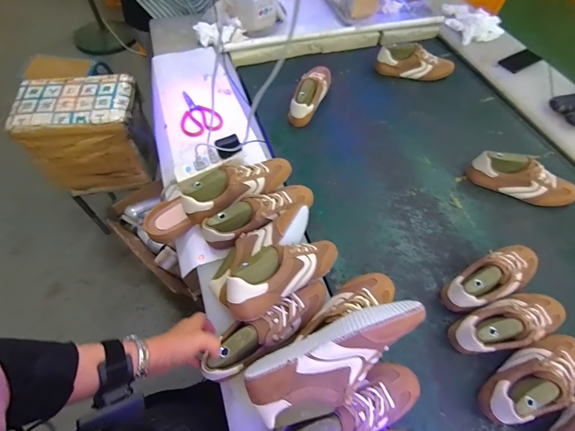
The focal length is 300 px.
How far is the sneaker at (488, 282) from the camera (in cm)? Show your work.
Edges: (442, 302), (536, 255)
Physical size across the view ≈ 23.1 cm
Size in the image = √((536 − 442)² + (302 − 255)²) = 105 px
Distance from the camera = focal length × physical size / size in the image = 300 × 23.1 / 105 = 66.0 cm
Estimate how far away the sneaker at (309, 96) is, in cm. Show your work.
Edges: (324, 66), (291, 124)
Physical size across the view ≈ 21.3 cm
Size in the image = √((324 − 291)² + (124 − 66)²) = 67 px
Distance from the camera = focal length × physical size / size in the image = 300 × 21.3 / 67 = 95.4 cm
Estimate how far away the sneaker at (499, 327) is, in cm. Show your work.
Edges: (452, 345), (561, 303)
Physical size across the view ≈ 23.6 cm
Size in the image = √((561 − 452)² + (345 − 303)²) = 117 px
Distance from the camera = focal length × physical size / size in the image = 300 × 23.6 / 117 = 60.5 cm
